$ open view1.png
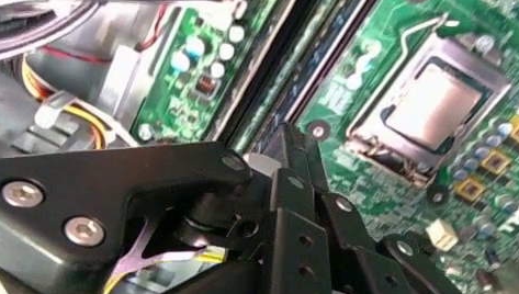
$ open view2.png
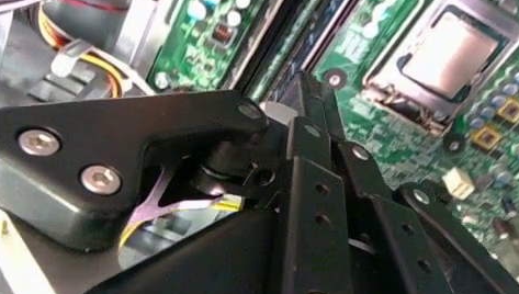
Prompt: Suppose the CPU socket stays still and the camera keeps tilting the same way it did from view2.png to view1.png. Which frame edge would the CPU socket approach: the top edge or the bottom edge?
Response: The bottom edge.

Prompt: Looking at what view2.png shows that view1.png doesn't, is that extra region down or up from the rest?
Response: Down.

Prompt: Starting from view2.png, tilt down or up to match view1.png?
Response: Up.

